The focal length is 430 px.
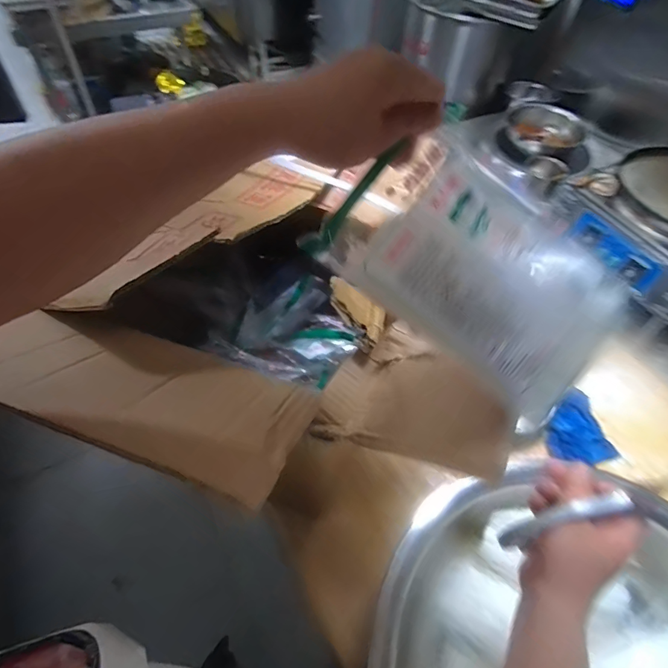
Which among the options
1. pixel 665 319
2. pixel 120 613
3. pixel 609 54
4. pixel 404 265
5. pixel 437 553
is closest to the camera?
pixel 404 265

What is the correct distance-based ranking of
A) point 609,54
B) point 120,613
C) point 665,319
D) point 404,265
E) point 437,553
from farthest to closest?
point 609,54 > point 120,613 > point 665,319 > point 437,553 > point 404,265

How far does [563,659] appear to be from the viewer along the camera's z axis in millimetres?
316

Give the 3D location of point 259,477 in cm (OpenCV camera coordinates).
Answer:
(-5.1, 9.9, 29.4)

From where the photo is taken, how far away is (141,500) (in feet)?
5.58

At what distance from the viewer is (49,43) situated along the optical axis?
1945 mm

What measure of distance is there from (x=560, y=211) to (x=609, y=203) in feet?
0.50

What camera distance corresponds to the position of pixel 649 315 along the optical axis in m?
1.46

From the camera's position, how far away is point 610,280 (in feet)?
4.90

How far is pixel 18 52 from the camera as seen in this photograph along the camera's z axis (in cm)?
196.2

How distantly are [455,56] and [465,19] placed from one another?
0.14 meters

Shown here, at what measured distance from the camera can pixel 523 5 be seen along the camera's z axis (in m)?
1.81

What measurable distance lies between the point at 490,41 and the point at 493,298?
2.20 metres

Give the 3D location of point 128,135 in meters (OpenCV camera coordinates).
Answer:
(-0.117, -0.113, 0.242)

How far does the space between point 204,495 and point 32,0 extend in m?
2.19

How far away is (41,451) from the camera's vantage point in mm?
1518

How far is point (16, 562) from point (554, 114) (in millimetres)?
2777

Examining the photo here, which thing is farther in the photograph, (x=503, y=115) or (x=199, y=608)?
(x=503, y=115)

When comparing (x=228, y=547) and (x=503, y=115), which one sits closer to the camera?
(x=228, y=547)

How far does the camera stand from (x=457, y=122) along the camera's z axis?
1998 mm

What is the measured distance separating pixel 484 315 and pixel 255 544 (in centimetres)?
175.2

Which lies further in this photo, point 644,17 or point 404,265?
point 644,17

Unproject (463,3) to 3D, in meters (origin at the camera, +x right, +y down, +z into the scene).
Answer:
(0.570, -1.457, 1.877)
